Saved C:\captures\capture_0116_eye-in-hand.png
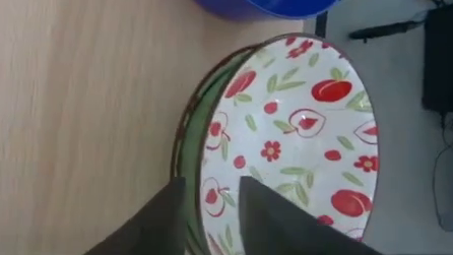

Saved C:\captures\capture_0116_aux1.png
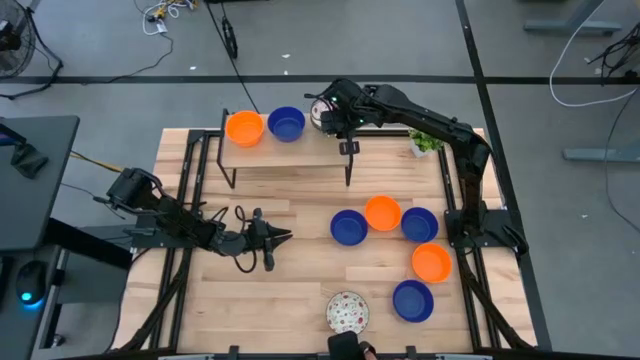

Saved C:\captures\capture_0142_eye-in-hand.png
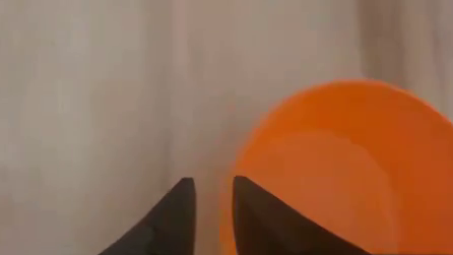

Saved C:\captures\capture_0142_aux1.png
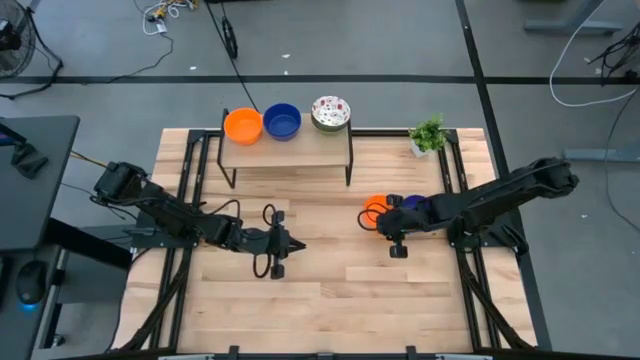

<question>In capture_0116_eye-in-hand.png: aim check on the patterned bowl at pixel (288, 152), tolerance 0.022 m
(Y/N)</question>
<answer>N</answer>
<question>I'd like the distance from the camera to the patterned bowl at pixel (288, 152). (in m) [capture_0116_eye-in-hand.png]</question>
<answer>0.183</answer>
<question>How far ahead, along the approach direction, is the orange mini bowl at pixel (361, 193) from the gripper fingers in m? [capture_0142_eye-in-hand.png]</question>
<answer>0.049</answer>
